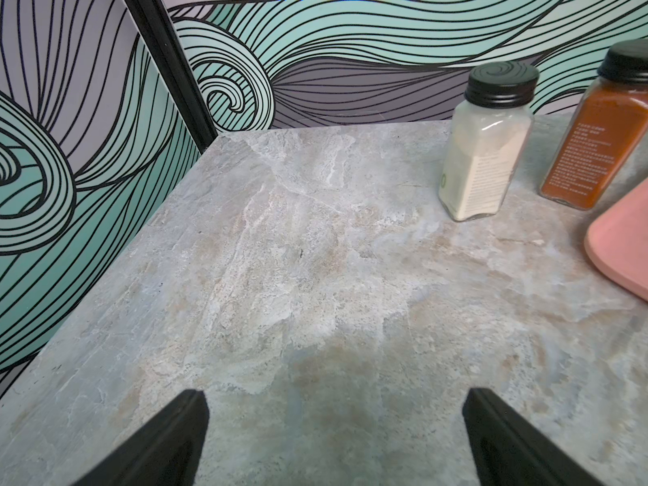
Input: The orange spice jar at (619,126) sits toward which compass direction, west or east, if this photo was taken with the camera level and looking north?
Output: East
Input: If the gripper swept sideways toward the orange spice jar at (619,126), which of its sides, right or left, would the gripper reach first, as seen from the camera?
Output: Left
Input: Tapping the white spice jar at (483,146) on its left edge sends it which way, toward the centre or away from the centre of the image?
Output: Away from the centre
